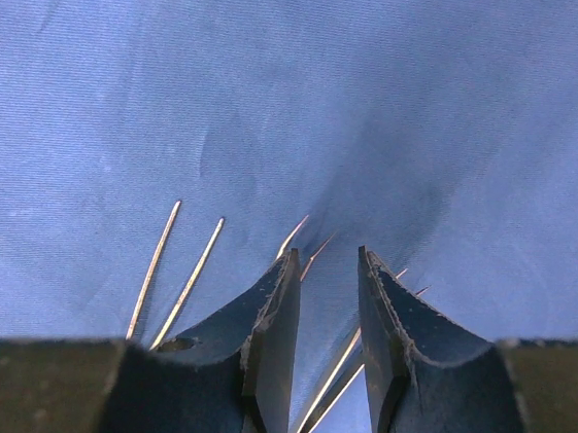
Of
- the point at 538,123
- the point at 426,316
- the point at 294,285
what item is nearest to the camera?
the point at 426,316

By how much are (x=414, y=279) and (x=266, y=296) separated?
8.3 cm

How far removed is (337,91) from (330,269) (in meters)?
0.06

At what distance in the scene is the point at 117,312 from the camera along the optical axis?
16.0 centimetres

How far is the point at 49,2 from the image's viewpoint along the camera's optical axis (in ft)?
0.40

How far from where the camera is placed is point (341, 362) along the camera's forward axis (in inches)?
6.96

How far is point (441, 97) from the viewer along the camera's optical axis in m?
0.14

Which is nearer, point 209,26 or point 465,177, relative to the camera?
point 209,26

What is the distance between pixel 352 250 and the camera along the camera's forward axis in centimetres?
15.8

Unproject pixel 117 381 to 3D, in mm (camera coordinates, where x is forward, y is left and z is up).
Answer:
(34, 12, -12)

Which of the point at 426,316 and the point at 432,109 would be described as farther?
the point at 432,109

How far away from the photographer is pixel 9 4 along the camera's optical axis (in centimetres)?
12.3

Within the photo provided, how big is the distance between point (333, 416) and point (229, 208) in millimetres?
103

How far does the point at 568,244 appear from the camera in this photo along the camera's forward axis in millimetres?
166

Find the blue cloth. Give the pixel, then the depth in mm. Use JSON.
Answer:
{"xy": [515, 85], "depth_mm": 140}

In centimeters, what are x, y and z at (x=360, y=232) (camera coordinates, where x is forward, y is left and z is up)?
(15.6, -2.5, -0.6)

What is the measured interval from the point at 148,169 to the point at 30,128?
34mm

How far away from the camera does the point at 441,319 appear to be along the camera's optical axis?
86mm
